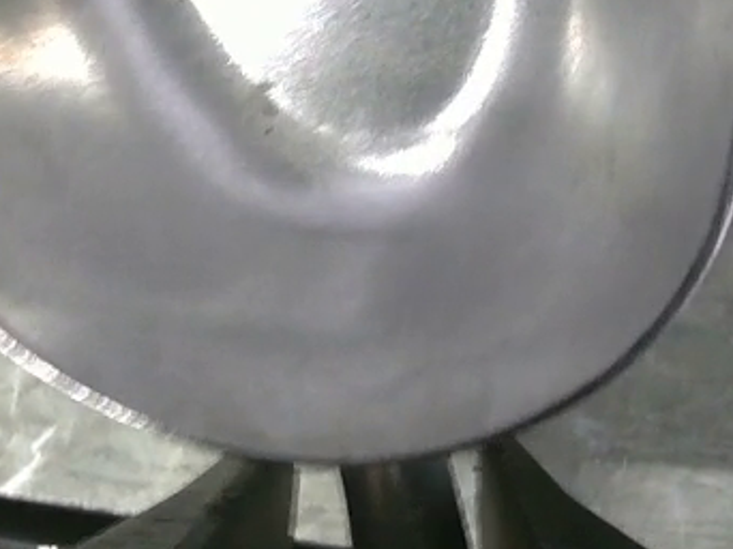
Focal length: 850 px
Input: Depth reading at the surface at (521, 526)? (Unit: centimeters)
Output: around 9.4 centimetres
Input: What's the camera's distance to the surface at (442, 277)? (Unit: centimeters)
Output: around 10.6 centimetres
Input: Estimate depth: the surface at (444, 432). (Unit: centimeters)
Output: around 10.3 centimetres
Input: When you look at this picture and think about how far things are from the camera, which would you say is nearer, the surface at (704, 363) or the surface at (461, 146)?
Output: the surface at (461, 146)
